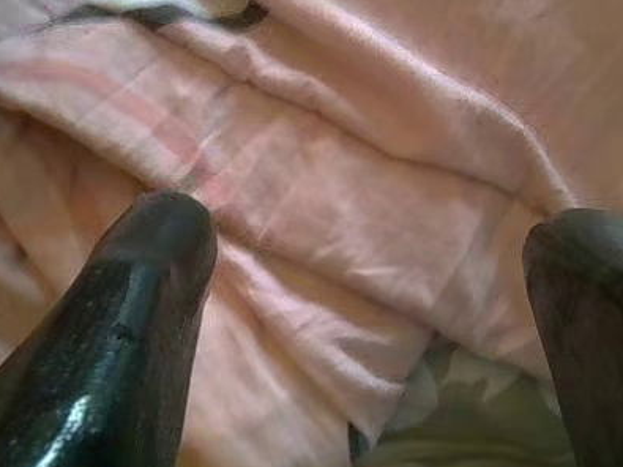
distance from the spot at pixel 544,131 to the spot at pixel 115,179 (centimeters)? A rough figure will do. The direct distance between the spot at pixel 544,131 and the spot at pixel 115,179 works out to 16 centimeters.
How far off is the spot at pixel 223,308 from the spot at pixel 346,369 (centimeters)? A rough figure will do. A straight line from the spot at pixel 346,369 to the spot at pixel 223,308 would be 5 centimeters long.
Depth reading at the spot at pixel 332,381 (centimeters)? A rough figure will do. The spot at pixel 332,381 lies at roughly 22 centimeters from the camera.
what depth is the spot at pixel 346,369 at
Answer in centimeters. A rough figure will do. Along the camera's viewing axis, the spot at pixel 346,369 is 23 centimeters out.
